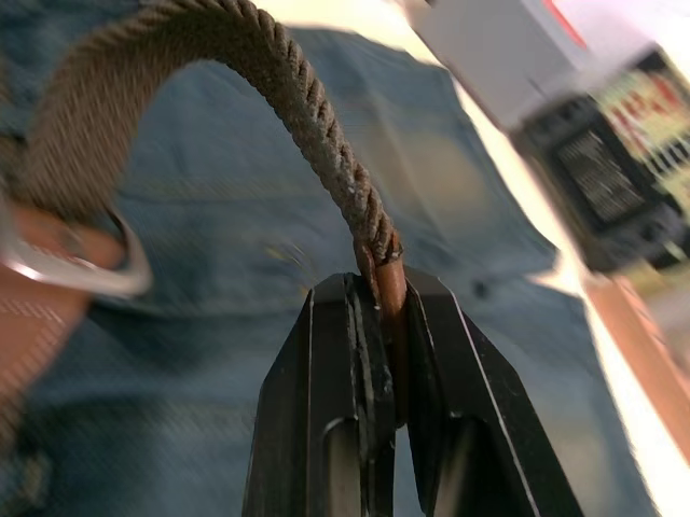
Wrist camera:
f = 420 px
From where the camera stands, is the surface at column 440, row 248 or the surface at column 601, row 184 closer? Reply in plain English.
Pretty sure it's the surface at column 440, row 248.
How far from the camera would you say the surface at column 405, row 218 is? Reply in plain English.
Its depth is about 0.351 m.
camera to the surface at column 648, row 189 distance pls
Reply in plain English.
0.483 m, roughly.
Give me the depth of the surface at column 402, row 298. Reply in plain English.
0.076 m, roughly.
